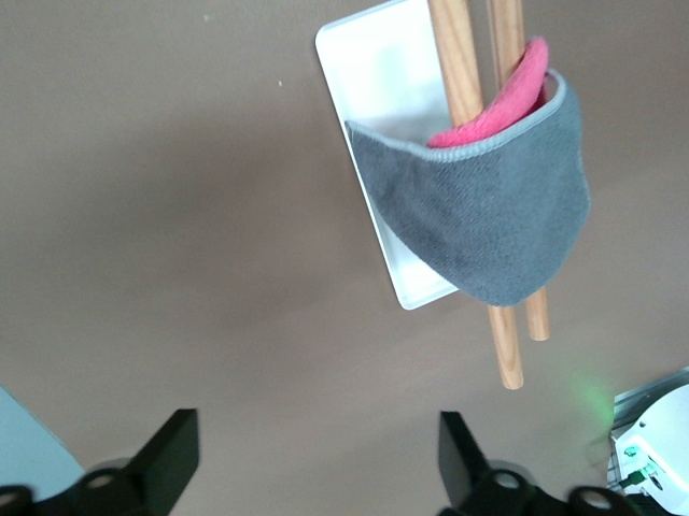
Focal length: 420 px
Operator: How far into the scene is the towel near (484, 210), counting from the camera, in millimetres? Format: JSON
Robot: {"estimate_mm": 195}
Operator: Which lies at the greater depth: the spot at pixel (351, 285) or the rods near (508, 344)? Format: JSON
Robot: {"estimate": "spot at pixel (351, 285)"}
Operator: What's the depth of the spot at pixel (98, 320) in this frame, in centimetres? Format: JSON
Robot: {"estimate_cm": 31.7}
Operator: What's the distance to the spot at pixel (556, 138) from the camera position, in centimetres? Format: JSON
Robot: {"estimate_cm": 18.9}
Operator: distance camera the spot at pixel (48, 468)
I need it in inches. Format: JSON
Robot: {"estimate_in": 14.3}
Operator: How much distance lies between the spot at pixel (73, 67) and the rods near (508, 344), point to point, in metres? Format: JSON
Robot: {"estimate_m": 0.310}
